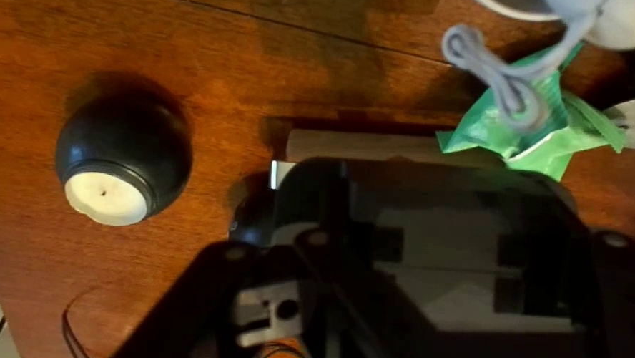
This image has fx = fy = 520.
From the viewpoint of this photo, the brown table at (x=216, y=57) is 271mm away.
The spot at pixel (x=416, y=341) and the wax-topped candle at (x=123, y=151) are 212mm apart.
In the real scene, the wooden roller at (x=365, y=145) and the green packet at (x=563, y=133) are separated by 103mm, point to point.
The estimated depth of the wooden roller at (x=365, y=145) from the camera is 291mm.
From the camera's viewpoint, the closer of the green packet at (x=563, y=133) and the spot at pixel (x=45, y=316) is the green packet at (x=563, y=133).
